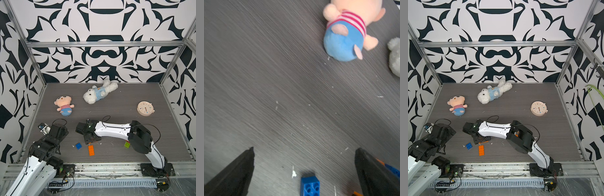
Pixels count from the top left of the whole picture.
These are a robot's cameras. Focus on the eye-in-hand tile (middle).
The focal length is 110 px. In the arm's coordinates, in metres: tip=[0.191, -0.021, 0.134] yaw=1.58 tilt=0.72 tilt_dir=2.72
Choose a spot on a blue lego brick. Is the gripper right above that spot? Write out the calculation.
Blue lego brick: at (310, 185)
Where the gripper would land: (280, 134)
Gap right in the picture ~ 0.053 m
Gap up in the picture ~ -0.082 m
Picture right, in the arm's axes = (cos(yaw), sin(yaw)) = (cos(1.58), sin(1.58)) = (-0.009, 1.000)
Picture up, in the arm's axes = (-sin(yaw), cos(yaw)) = (-1.000, -0.009)
Move = gap right * picture right + gap up * picture up = 0.053 * (-0.009, 1.000) + (-0.082) * (-1.000, -0.009) = (0.082, 0.054) m
Goal = tip + move = (0.191, -0.021) + (0.082, 0.054) = (0.273, 0.033) m
Length of the move = sqrt(0.082**2 + 0.054**2) = 0.098 m
Lined up (within 0.02 m)? 0.098 >= 0.02, so no
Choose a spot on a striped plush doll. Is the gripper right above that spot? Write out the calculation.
Striped plush doll: at (346, 30)
Where the gripper would land: (280, 134)
Gap right in the picture ~ 0.099 m
Gap up in the picture ~ 0.171 m
Picture right, in the arm's axes = (cos(yaw), sin(yaw)) = (cos(1.58), sin(1.58)) = (-0.009, 1.000)
Picture up, in the arm's axes = (-sin(yaw), cos(yaw)) = (-1.000, -0.009)
Move = gap right * picture right + gap up * picture up = 0.099 * (-0.009, 1.000) + 0.171 * (-1.000, -0.009) = (-0.172, 0.097) m
Goal = tip + move = (0.191, -0.021) + (-0.172, 0.097) = (0.019, 0.076) m
Length of the move = sqrt((-0.172)**2 + 0.097**2) = 0.197 m
Lined up (within 0.02 m)? 0.197 >= 0.02, so no
